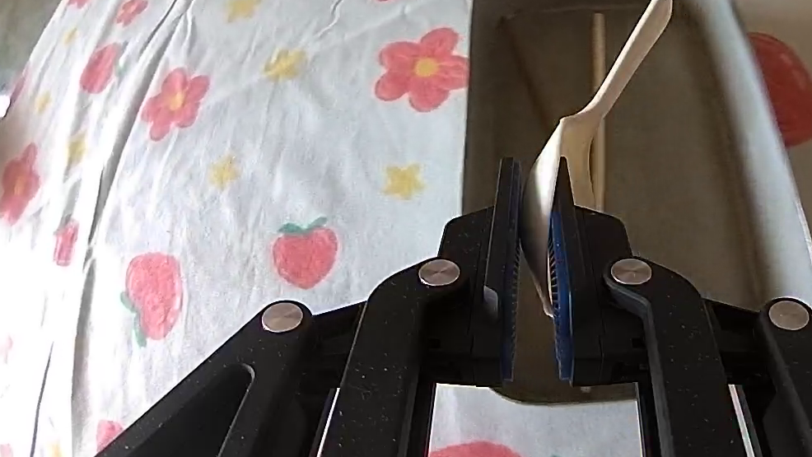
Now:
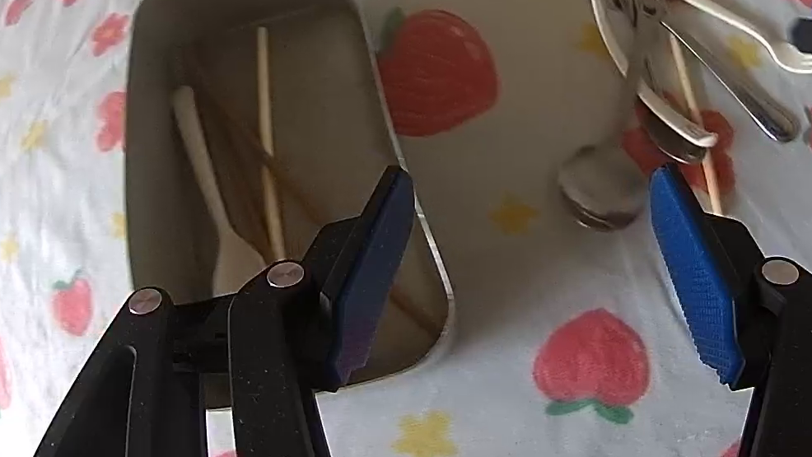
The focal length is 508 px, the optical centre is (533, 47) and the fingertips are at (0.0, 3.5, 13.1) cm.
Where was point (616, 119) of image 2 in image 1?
out of view
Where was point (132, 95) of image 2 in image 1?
[473, 53]
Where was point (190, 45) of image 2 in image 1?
[511, 16]
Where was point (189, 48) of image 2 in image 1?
[509, 18]
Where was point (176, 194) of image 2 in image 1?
[488, 167]
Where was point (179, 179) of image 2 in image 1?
[491, 152]
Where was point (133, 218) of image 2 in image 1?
[470, 187]
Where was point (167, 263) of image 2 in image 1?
[478, 239]
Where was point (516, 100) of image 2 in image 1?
out of view
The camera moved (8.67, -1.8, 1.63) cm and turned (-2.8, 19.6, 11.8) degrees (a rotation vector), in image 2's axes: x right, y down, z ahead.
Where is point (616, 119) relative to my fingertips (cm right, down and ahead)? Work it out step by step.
Same point in image 1: out of view, so can't triangulate
Depth by eye ≈ 25.6 cm
Right of the camera = (x - centre x) × depth / focal length = (616 - 533) × 25.6 / 508 = 4.2 cm
Down from the camera = (y - centre y) × depth / focal length = (119 - 47) × 25.6 / 508 = 3.6 cm
From the fingertips = (right, down, depth) - fingertips = (4.2, 3.6, 25.6) - (0.0, 3.5, 13.1) = (4.2, 0.1, 12.5) cm
Between the fingers? no
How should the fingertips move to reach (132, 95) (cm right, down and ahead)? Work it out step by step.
Same point in image 1: (473, 53)
Lens distortion: too large to triangulate
Depth by eye ≈ 17.6 cm
Right of the camera ≈ -18.2 cm
Down from the camera ≈ 2.1 cm
From the fingertips = (right, down, depth) - fingertips = (-18.2, 2.1, 17.6) - (0.0, 3.5, 13.1) = (-18.2, -1.4, 4.5) cm
Between the fingers? no
